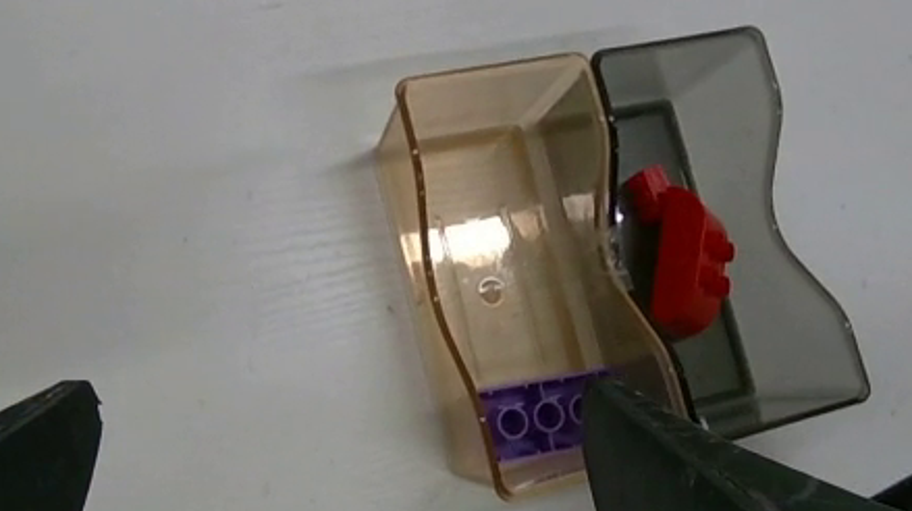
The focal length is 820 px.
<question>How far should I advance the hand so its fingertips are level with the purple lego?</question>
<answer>9.4 centimetres</answer>
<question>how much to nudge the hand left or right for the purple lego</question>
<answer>7.5 centimetres right</answer>
